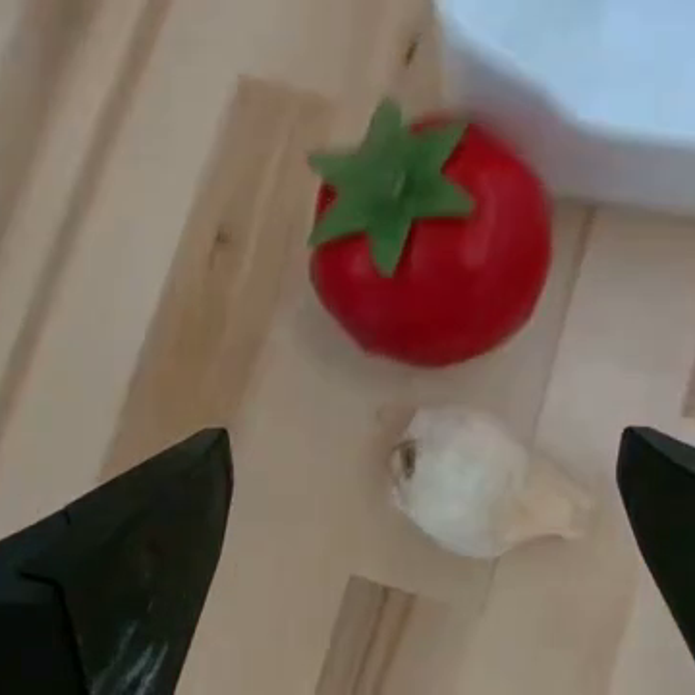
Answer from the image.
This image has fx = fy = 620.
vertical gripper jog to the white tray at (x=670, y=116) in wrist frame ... Up by 6 centimetres
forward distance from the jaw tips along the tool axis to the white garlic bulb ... 5 centimetres
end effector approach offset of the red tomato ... 5 centimetres
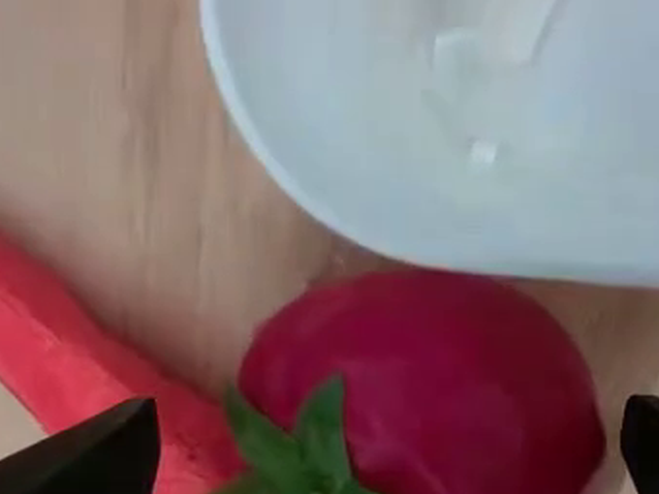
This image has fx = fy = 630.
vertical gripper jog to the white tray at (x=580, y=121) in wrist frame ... Up by 5 centimetres
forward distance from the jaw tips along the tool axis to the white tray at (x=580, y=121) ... 3 centimetres
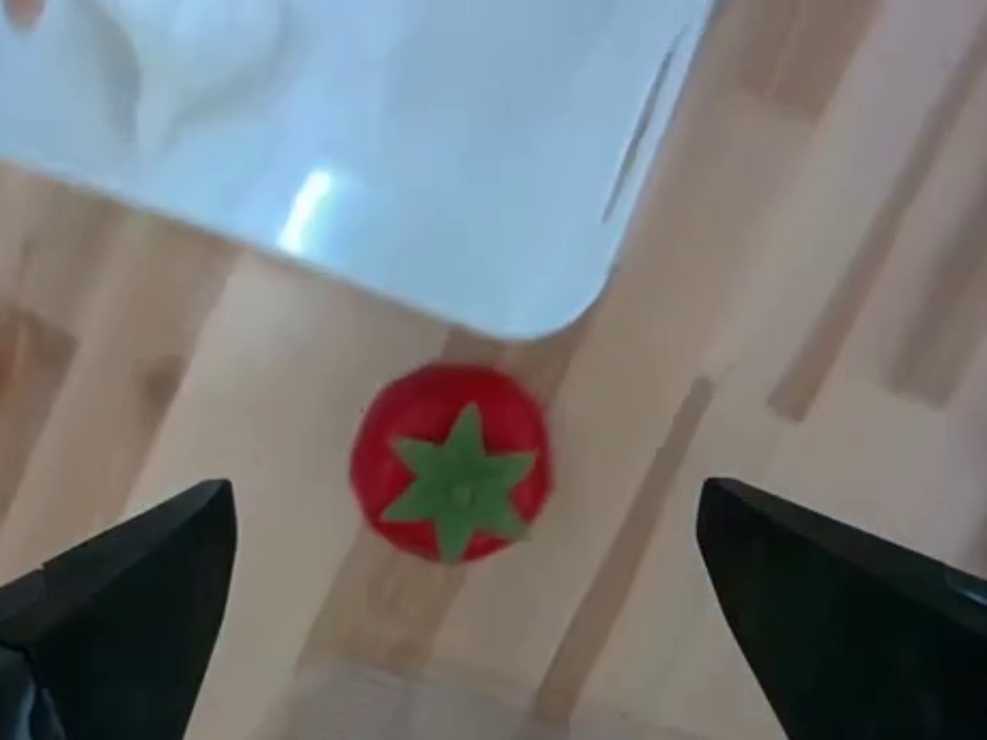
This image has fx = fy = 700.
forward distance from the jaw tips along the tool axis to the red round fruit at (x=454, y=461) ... 9 centimetres
